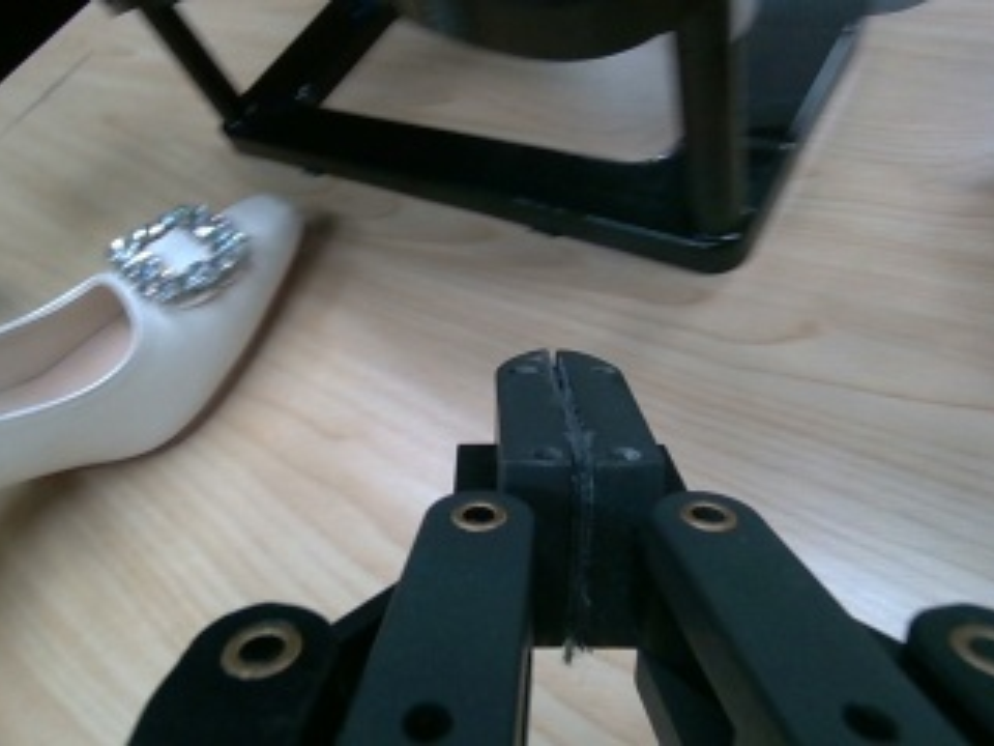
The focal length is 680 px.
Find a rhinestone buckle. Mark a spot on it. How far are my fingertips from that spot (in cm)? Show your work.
Where the fingertips would meet: pixel (551, 412), depth ≈ 11.2 cm
Rhinestone buckle: pixel (178, 284), depth ≈ 23.0 cm
Forward = object depth − fingertip depth = 23.0 − 11.2 = 11.8 cm
Right of the fingertips ≈ -11.8 cm
Down from the fingertips ≈ -3.7 cm
Total distance = √(forward² + right² + down²) = √(11.8² + (-11.8)² + (-3.7)²) = 17.1 cm
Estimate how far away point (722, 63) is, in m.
0.16
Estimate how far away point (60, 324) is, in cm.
26.1
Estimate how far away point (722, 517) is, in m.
0.07
